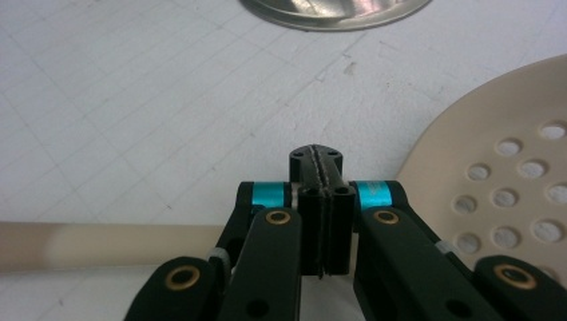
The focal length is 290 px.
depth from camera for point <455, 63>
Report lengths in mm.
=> About 150 mm.
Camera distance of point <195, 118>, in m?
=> About 0.144 m.
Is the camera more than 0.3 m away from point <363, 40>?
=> No.
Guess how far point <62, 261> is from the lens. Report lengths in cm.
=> About 10.4 cm.
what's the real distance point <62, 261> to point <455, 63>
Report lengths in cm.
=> About 19.6 cm.
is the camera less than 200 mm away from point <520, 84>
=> Yes.
